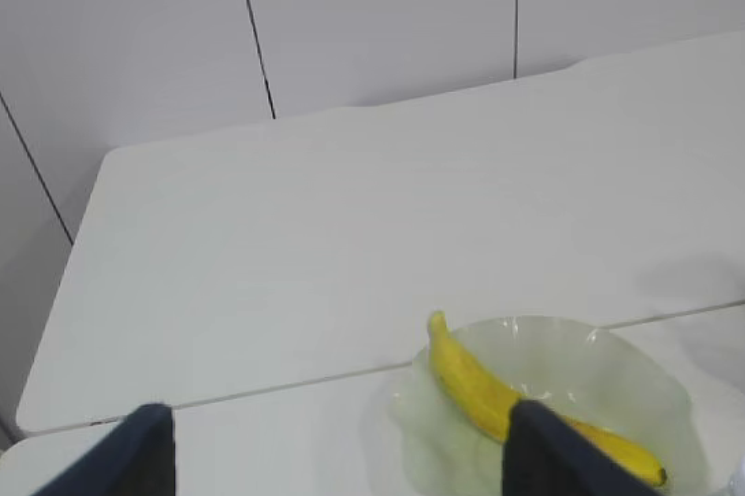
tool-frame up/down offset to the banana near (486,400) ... down 21.8cm
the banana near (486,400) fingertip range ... 44.6cm
